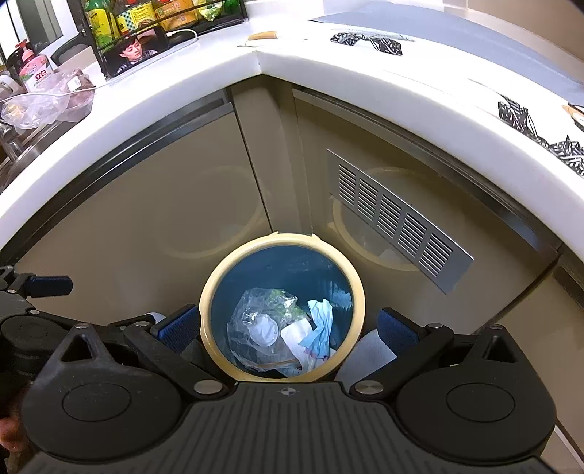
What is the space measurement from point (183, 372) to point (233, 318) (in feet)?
1.687

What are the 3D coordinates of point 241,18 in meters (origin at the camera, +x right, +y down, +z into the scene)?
(-0.131, -0.618, 0.553)

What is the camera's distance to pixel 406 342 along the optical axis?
102mm

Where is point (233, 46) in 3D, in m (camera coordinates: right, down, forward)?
(-0.086, -0.305, 0.337)

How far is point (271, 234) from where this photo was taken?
0.543m

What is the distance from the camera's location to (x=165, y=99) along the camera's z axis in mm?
272

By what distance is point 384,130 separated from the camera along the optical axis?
0.242m

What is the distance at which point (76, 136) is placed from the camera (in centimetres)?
24.8

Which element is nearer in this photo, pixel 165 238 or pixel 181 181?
pixel 181 181

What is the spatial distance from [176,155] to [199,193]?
79 mm

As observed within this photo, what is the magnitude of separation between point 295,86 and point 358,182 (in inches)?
5.98

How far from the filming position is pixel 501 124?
126 mm

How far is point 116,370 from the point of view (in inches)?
2.11

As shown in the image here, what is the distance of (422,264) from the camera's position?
312mm

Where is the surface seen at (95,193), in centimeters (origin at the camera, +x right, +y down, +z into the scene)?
(-25.8, -6.5, 29.3)

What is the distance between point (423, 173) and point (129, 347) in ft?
0.853

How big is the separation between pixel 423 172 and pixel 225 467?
262mm

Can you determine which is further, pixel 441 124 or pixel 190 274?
pixel 190 274

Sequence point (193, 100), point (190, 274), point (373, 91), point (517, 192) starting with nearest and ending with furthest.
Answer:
1. point (517, 192)
2. point (373, 91)
3. point (193, 100)
4. point (190, 274)

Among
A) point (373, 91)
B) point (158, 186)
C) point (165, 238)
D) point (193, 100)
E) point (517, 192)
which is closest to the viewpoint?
point (517, 192)

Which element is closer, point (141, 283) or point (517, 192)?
point (517, 192)

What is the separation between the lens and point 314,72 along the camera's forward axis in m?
0.240

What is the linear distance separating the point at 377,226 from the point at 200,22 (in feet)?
2.218
